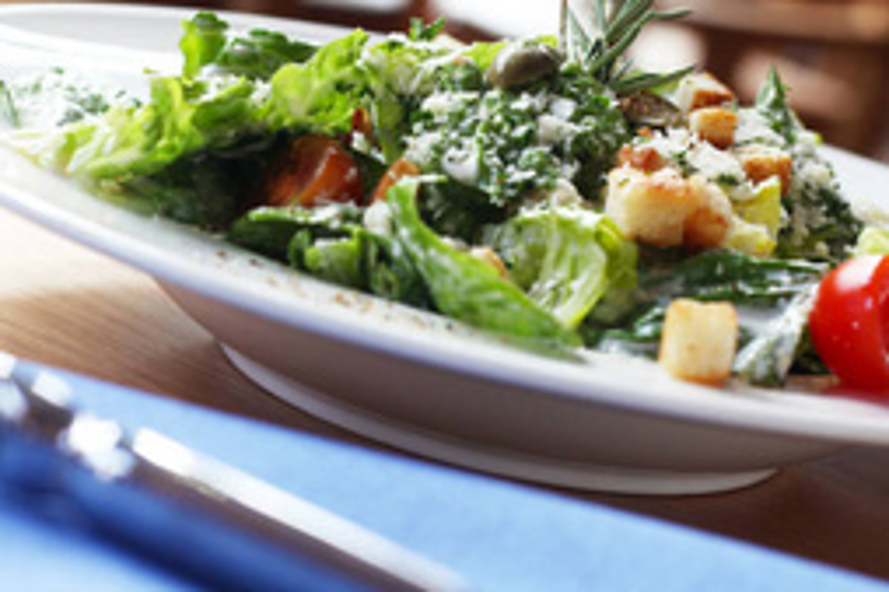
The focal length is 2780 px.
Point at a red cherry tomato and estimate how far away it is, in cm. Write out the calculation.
Location: (866, 324)
Opposite edges: (852, 260), (876, 387)
Apparent size = √((876 − 852)² + (387 − 260)²) = 129 px
Real size ≈ 2.5 cm
Distance from the camera = focal length × real size / apparent size = 2780 × 2.5 / 129 = 53.9 cm
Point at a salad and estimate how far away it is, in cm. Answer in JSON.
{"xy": [526, 187], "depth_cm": 59.3}
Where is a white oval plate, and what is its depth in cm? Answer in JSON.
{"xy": [519, 394], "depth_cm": 51.6}
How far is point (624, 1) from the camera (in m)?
0.69
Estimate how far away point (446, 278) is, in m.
0.55
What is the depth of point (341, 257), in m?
0.56
